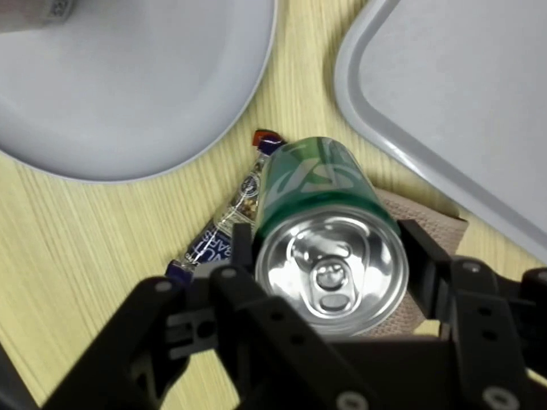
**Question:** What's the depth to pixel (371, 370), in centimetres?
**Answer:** Its depth is about 8.7 cm.

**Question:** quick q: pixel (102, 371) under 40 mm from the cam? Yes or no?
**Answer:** no

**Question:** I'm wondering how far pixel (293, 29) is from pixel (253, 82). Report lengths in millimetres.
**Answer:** It's about 47 mm.

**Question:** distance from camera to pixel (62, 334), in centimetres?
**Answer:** Roughly 41.3 cm from the viewpoint.

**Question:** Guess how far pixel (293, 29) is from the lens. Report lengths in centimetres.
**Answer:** Pixel (293, 29) sits about 29.7 cm away.

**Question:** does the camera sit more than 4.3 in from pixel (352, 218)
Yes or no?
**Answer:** yes

